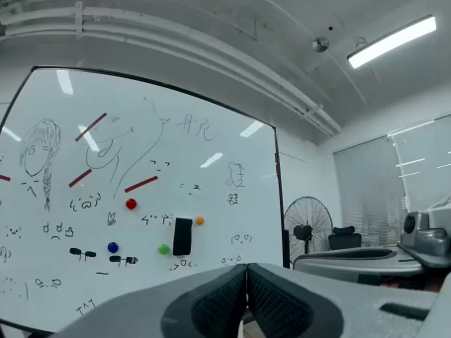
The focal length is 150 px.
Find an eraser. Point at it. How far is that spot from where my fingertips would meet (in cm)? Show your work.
Where the fingertips would meet: at (253, 259), depth ≈ 11.0 cm
Eraser: at (182, 235), depth ≈ 42.4 cm
Forward = object depth - fingertip depth = 42.4 - 11.0 = 31.4 cm
Right of the fingertips ≈ -19.1 cm
Down from the fingertips ≈ 8.2 cm
Straight-line distance = sqrt(forward^2 + right^2 + down^2) = sqrt(31.4^2 + (-19.1)^2 + 8.2^2) = 37.7 cm
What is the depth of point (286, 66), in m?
1.755
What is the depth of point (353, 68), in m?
1.642
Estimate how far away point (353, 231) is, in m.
1.943
